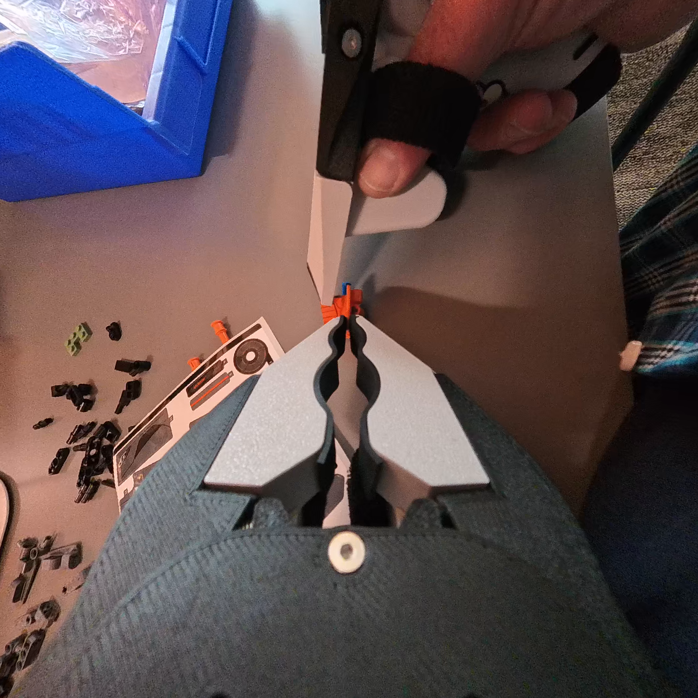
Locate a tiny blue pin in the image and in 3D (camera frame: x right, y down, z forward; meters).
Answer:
(344, 288), at (-0.002, -0.034, 0.162)

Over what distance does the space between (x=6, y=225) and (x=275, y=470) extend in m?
0.456

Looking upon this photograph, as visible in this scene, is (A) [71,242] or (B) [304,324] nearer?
(B) [304,324]

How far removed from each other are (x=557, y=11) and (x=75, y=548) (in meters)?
0.378

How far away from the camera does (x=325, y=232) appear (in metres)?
0.128

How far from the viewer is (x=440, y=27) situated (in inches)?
3.41

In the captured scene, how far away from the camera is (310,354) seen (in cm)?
10.4

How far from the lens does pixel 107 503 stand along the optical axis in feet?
0.700

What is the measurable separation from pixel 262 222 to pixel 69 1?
19.0cm

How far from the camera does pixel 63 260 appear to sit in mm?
271

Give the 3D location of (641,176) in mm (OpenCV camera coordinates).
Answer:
(776, -458, 776)

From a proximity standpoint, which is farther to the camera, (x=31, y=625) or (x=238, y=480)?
(x=31, y=625)

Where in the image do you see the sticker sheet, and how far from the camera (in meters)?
[196,393], 0.191 meters

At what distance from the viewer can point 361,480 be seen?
0.509ft

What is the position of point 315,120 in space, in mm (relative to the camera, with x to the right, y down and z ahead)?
(-23, -158, 202)

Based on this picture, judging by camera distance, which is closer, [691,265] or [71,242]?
[691,265]

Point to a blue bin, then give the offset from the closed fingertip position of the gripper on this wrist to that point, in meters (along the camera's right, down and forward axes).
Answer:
(94, 151), offset (-0.179, -0.124, 0.055)

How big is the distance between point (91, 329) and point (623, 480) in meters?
0.359

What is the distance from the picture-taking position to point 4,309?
292 mm

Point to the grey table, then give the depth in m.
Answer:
(491,377), 0.145 m

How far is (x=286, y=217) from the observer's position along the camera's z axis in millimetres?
199
